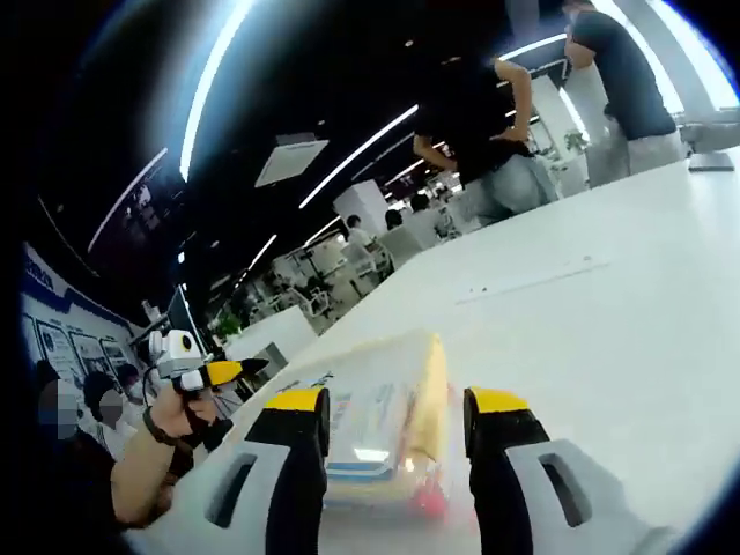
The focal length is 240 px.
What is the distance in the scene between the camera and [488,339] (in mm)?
311

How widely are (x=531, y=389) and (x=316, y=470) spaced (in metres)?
0.21

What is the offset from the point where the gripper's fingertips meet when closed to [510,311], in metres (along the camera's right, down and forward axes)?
(0.168, -0.008, 0.213)

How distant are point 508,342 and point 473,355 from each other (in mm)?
49

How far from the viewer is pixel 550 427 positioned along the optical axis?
0.470 ft

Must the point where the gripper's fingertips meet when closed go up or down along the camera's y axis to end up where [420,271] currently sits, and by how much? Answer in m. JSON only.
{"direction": "up", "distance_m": 0.088}

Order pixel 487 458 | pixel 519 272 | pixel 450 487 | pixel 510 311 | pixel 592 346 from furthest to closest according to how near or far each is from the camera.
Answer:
pixel 519 272
pixel 510 311
pixel 592 346
pixel 450 487
pixel 487 458

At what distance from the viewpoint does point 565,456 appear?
0.150 ft

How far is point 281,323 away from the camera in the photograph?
1923 mm

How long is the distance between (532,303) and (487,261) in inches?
11.06

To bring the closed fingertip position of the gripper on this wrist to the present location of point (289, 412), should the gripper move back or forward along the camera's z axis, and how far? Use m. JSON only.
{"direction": "back", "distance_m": 0.049}

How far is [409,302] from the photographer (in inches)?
24.45

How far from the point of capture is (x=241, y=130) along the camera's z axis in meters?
2.01

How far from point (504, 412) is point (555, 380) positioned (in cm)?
16.1

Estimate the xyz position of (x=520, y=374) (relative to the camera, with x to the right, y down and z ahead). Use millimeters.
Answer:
(136, 100, 222)

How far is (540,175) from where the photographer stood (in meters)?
0.83

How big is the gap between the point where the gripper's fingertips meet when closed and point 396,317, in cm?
45.4

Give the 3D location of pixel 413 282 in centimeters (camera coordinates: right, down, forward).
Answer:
(6.5, 0.8, 77.4)

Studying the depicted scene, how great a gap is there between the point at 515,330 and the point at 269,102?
9.775 feet

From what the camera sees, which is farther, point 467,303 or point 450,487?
point 467,303

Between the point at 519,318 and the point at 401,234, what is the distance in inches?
90.65

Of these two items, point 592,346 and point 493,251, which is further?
point 493,251

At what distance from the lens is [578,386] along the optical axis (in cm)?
15.8

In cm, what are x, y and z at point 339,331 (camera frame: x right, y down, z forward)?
(-16.0, 15.2, 70.7)

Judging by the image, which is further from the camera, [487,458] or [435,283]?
[435,283]

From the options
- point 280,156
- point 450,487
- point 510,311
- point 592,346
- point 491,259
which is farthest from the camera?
point 280,156

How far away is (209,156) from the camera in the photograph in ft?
6.64
